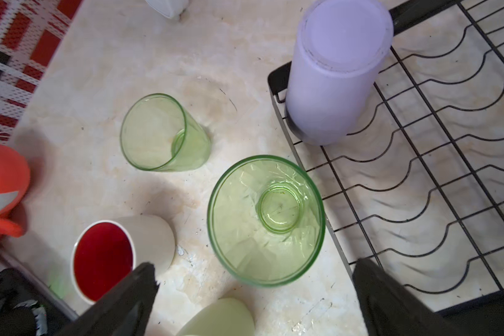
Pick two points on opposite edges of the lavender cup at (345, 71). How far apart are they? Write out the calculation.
True span ≈ 6.0 cm
Endpoints: (294, 49), (373, 84)
Span in pixels = √((373 - 294)² + (84 - 49)²) = 86 px
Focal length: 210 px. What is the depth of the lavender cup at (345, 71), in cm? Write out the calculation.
Distance from the camera = focal length · true span / span in pixels = 210 · 6.0 / 86 = 14.7 cm
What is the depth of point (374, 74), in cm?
14.1
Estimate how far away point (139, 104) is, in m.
0.241
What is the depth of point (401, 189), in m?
0.248
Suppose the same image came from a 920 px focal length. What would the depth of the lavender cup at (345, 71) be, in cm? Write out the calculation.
Distance from the camera = focal length · true span / span in pixels = 920 · 6.0 / 86 = 64.2 cm
